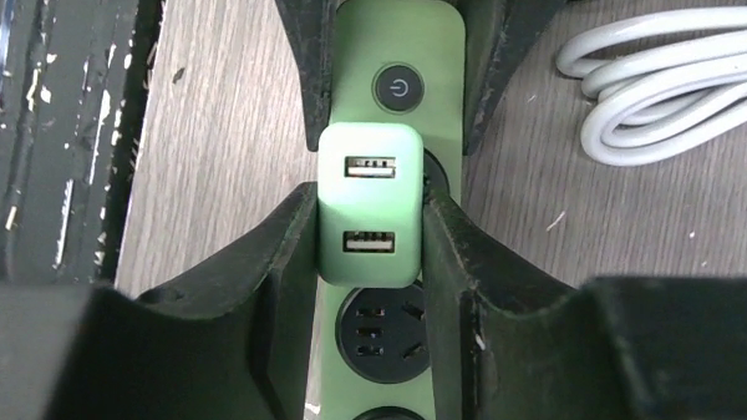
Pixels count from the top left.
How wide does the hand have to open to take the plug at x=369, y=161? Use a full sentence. The plug at x=369, y=161 has a width of 2.4 centimetres.
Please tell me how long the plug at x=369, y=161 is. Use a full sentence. Lengthwise, the plug at x=369, y=161 comes in at around 3.9 centimetres.
